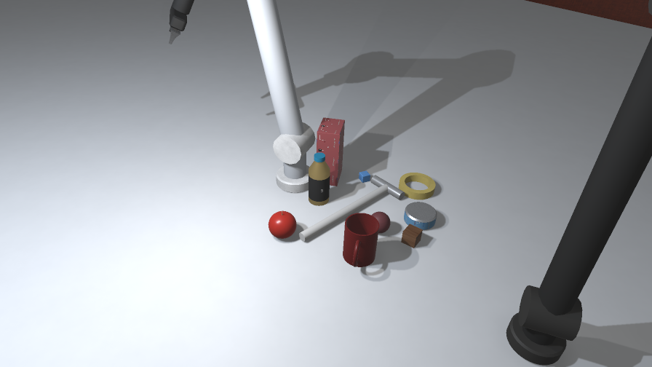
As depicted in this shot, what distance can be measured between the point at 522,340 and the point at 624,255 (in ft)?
1.507

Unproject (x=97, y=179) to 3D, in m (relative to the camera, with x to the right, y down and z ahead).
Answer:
(-0.685, -0.012, 1.260)

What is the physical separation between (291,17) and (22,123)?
1.750 m

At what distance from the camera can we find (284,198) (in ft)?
3.970

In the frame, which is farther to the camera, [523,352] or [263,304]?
[263,304]

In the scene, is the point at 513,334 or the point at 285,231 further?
the point at 285,231

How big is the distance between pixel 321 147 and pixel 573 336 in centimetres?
73.9

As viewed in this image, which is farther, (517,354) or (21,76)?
(21,76)

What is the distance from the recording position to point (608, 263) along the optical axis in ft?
3.399

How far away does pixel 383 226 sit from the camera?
3.502 feet

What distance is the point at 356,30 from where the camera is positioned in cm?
256.2

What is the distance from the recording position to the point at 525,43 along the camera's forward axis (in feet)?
8.004

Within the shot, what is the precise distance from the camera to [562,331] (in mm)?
759

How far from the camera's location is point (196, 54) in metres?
2.142

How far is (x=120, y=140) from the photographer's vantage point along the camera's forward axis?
1.447m

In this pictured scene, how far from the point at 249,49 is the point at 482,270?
1.724 metres

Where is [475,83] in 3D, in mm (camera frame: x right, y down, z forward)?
(690, -462, 1936)
